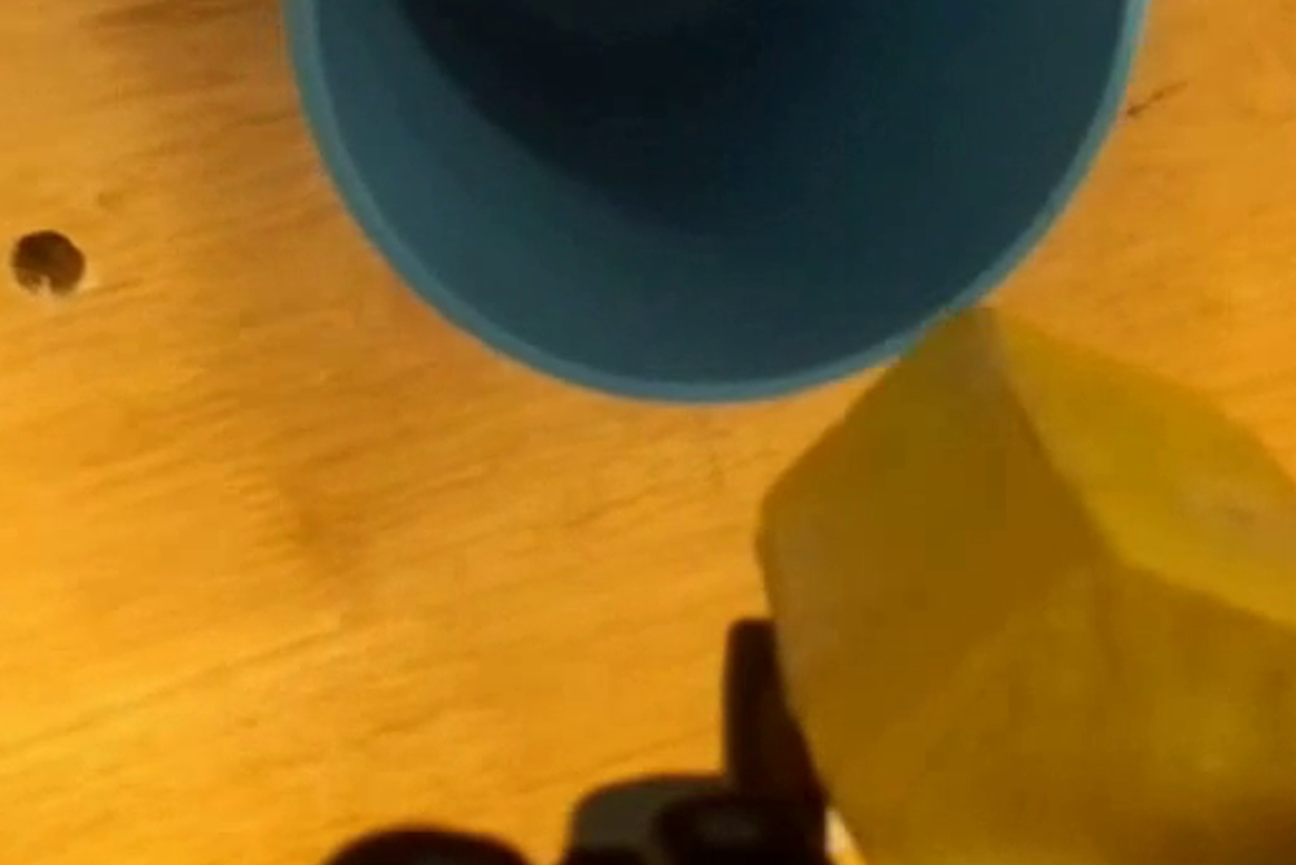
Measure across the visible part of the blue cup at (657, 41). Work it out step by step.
Physical span ≈ 7.5 cm
Opposite edges: (291, 41), (1135, 41)
Span in the image = 1135 - 291 = 844 px
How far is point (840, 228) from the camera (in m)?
0.198
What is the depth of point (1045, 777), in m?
0.128
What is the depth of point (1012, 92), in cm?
18.6
